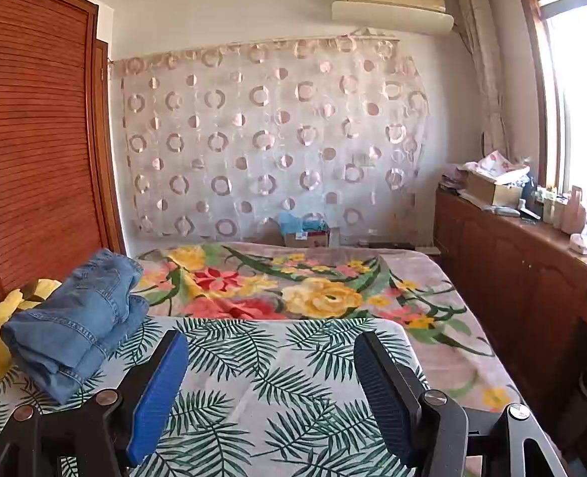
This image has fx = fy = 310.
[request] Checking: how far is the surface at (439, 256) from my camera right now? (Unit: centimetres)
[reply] 229.5 centimetres.
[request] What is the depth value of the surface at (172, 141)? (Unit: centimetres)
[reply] 230.8 centimetres.
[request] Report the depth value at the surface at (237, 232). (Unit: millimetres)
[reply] 2488 millimetres.
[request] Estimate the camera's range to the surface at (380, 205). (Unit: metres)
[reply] 2.380 metres.
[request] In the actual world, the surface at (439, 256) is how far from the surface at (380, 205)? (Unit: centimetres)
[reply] 60.5 centimetres.
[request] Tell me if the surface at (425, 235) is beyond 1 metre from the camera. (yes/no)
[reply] Yes.
